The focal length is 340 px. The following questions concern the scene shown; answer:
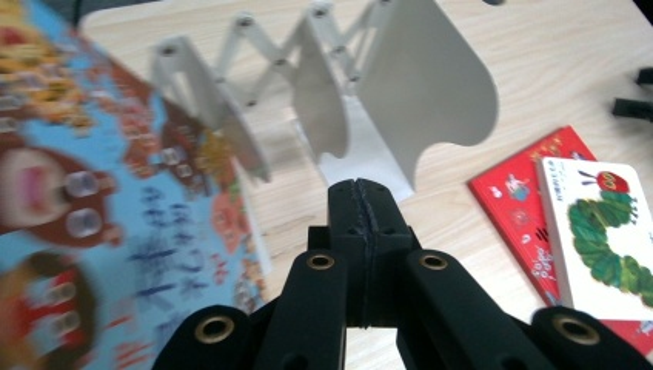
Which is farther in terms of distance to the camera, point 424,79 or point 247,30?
point 424,79

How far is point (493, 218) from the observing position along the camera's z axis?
0.374 metres

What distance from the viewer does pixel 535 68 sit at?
0.468 meters

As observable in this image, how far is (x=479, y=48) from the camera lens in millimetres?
463

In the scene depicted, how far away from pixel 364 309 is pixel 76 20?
4.738ft

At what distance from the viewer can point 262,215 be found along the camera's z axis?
0.341 meters

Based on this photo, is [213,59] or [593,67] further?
[593,67]

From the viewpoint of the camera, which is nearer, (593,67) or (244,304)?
(244,304)

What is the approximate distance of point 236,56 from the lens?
39.6cm

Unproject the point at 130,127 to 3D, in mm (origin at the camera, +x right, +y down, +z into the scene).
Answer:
(-115, -34, 194)

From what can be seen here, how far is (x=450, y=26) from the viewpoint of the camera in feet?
0.776

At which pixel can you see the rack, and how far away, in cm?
(385,100), 35.2 cm

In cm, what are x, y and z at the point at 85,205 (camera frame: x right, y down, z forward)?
(-10.5, 0.9, 14.5)

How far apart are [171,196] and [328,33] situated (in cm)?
17.4

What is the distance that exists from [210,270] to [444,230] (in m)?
0.251

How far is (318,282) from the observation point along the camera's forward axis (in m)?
0.065

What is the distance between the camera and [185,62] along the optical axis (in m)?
0.222

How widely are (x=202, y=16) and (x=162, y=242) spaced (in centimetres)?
33.0
